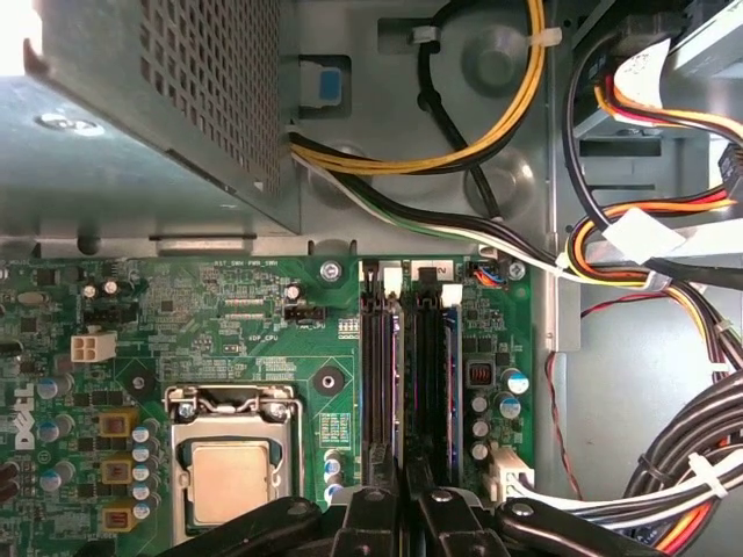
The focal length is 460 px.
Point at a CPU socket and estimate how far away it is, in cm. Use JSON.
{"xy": [232, 470], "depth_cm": 17.6}
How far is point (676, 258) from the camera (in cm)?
11.8
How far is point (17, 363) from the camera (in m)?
0.181
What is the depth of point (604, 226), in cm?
12.3
